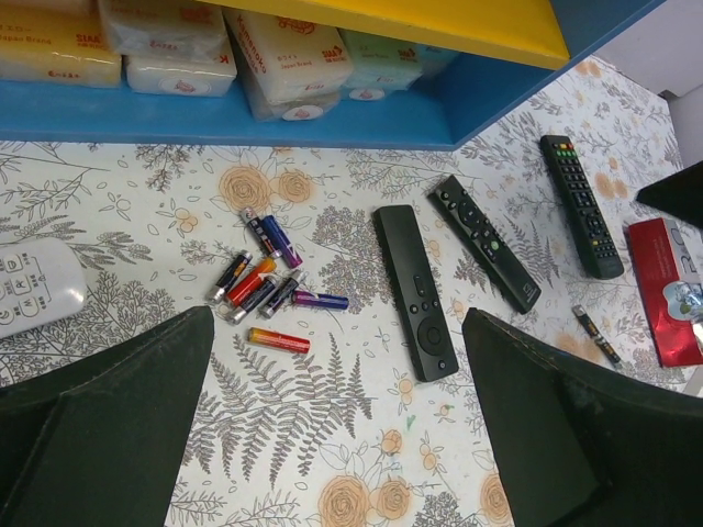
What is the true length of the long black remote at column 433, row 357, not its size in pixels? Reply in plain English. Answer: Around 148 mm, longest side.
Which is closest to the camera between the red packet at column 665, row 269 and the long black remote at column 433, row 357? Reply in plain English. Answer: The long black remote is in front.
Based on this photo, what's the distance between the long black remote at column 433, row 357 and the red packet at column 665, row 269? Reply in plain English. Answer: I get 378 mm.
